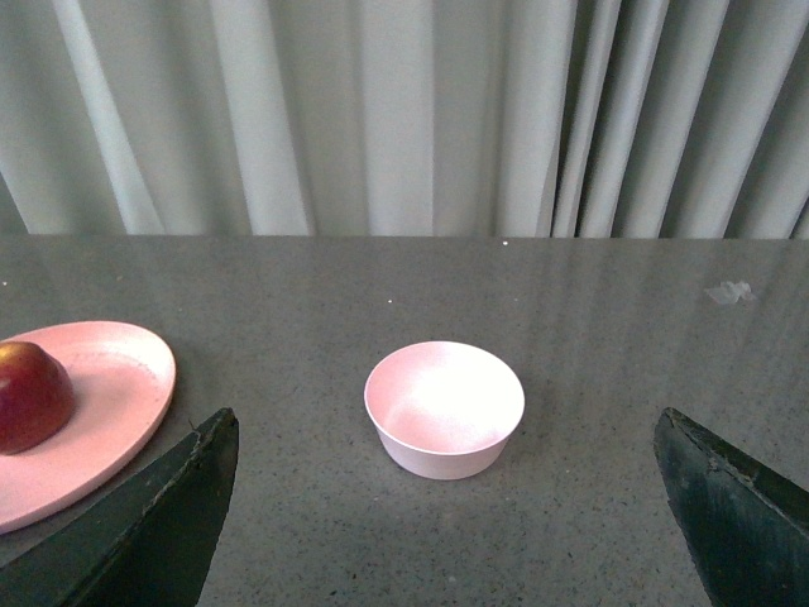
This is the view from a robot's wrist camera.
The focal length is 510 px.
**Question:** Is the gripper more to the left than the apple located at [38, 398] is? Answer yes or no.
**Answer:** no

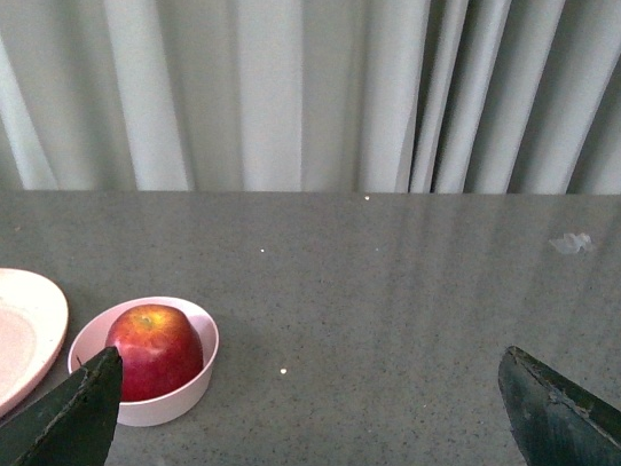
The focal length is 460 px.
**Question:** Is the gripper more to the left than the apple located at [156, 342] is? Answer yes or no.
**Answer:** no

